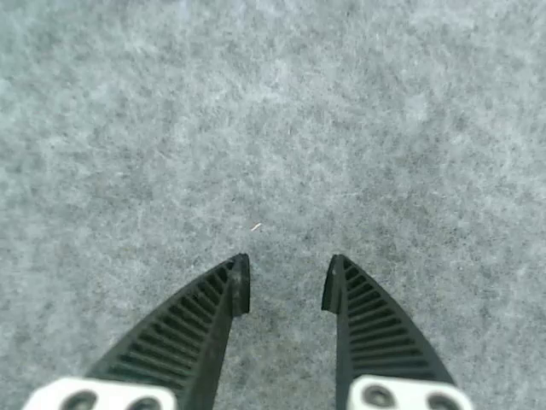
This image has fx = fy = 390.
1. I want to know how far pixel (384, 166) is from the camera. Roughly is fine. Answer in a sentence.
Relative to the camera, pixel (384, 166) sits at a depth of 15 cm.
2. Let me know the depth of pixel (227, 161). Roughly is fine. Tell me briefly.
By my estimate, pixel (227, 161) is 13 cm from the camera.
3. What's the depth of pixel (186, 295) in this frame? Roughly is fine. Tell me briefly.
The camera's distance to pixel (186, 295) comes out to 10 cm.
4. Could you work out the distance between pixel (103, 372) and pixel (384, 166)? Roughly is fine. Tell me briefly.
The Euclidean distance from pixel (103, 372) to pixel (384, 166) measures 11 cm.
